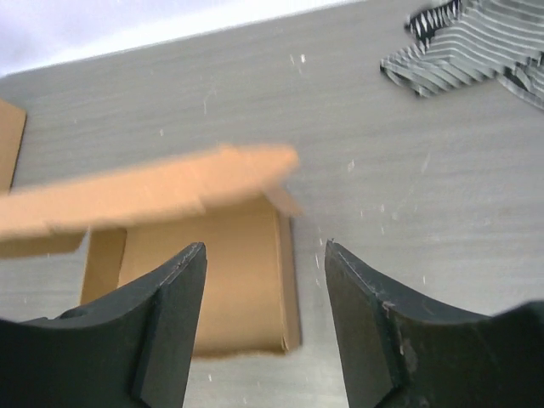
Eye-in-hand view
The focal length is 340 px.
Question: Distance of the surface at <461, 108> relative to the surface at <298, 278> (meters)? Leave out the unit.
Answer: 0.307

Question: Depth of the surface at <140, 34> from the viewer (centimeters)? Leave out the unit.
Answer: 64.6

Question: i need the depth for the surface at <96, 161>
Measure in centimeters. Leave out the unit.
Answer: 57.0

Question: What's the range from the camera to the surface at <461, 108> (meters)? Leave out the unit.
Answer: 0.433

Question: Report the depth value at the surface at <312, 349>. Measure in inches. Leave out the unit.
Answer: 14.9

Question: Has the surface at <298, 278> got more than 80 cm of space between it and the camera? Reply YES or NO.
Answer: NO.

